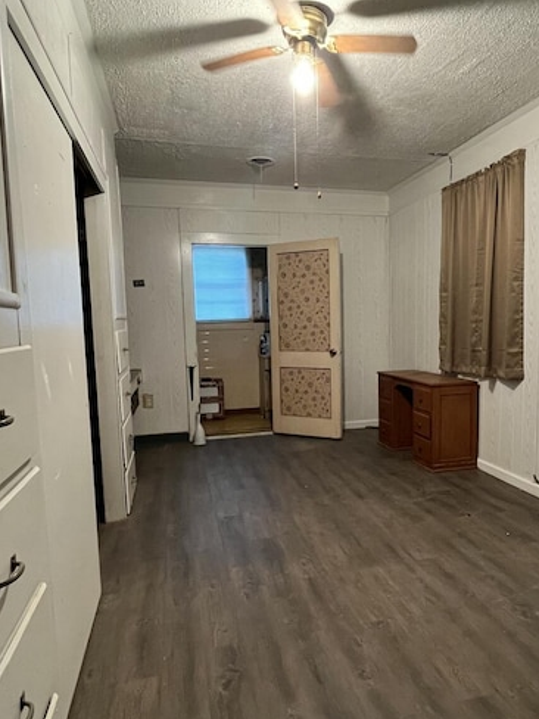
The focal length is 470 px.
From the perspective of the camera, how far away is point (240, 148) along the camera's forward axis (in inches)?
151

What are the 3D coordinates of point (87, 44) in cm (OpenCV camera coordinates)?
(-83, -147, 237)

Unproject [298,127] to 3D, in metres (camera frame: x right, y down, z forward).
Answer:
(0.23, -1.63, 3.38)

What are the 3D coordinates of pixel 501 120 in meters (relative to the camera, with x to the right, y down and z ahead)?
(1.64, -1.67, 3.19)

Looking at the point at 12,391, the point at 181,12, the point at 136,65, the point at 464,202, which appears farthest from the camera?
the point at 464,202

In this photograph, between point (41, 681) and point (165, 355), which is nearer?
point (41, 681)

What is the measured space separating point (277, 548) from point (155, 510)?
100cm

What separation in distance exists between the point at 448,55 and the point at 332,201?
262cm

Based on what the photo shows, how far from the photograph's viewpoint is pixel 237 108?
3115mm

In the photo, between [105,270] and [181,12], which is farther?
[105,270]

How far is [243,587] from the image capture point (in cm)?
210

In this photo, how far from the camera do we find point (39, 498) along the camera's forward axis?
44.3 inches

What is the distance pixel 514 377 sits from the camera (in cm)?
310

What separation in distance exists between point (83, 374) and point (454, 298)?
9.64ft

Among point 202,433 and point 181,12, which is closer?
point 181,12

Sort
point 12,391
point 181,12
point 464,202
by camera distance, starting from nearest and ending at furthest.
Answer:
point 12,391
point 181,12
point 464,202

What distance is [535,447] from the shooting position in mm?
2939

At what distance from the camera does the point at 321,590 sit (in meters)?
2.03

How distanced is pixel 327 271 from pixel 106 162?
2199 millimetres

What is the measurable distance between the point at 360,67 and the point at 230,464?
294 cm

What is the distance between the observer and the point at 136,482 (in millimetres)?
3608

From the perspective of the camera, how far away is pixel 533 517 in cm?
261

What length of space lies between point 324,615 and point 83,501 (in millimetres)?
1047
